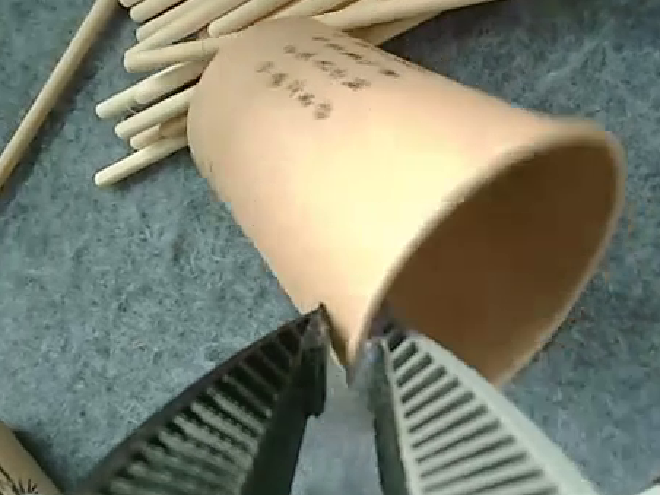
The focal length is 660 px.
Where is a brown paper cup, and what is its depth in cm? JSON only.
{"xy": [392, 181], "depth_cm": 11.6}
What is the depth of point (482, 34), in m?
0.185
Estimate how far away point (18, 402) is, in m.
0.258
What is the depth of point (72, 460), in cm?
25.3
